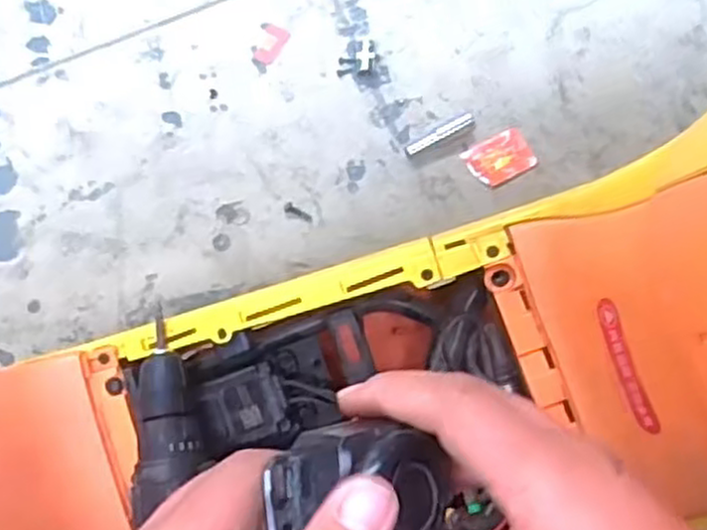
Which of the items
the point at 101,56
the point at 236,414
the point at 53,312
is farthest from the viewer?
the point at 101,56

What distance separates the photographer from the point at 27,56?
86.9 cm

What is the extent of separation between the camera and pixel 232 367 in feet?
2.026

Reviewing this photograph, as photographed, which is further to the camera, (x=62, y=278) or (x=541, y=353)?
(x=62, y=278)

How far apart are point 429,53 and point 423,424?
67.1cm

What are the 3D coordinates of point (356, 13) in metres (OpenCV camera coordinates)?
(0.004, -0.284, 0.874)

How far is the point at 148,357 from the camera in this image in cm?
57.8

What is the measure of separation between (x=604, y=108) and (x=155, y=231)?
495mm

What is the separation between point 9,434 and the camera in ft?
1.752

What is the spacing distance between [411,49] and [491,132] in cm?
13.2

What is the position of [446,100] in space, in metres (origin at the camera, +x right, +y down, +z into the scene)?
(0.101, -0.178, 0.834)

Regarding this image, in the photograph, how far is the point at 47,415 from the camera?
560 millimetres

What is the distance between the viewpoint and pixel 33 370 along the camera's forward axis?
1.848ft

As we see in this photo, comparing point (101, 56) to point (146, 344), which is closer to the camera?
point (146, 344)

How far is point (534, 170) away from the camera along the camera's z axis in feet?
2.638

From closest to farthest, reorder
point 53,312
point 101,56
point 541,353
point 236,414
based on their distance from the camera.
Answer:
point 541,353 < point 236,414 < point 53,312 < point 101,56

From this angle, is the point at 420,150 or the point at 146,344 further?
the point at 420,150

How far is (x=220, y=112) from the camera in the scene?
33.01 inches

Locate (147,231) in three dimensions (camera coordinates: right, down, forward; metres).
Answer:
(-0.208, -0.034, 0.794)

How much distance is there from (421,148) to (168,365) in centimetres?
36.8

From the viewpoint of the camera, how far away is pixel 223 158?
0.817 metres

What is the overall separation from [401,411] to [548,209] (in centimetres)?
31.7

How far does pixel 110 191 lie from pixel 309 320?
328 mm
